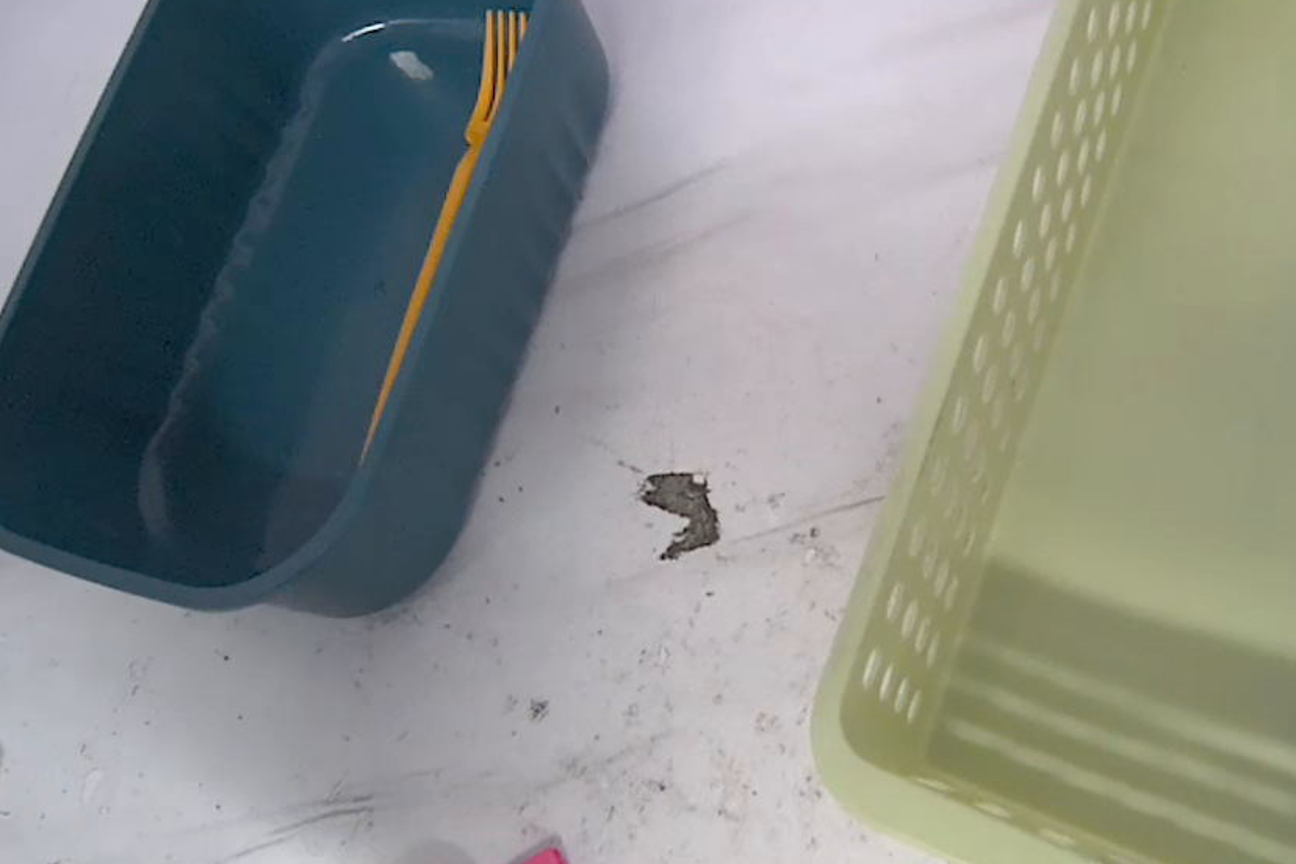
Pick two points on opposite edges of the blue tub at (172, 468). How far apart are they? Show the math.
Physical span ≈ 16.9 cm
Edges: (80, 143), (538, 311)
Apparent span = √((538 − 80)² + (311 − 143)²) = 488 px
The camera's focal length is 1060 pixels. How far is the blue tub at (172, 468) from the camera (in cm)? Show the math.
Distance from the camera = focal length × physical span / apparent span = 1060 × 16.9 / 488 = 36.7 cm
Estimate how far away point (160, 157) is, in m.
0.380
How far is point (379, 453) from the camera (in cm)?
29.0
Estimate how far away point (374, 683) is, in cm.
34.6
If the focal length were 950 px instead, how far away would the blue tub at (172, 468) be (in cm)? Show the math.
Distance from the camera = focal length × physical span / apparent span = 950 × 16.9 / 488 = 32.9 cm
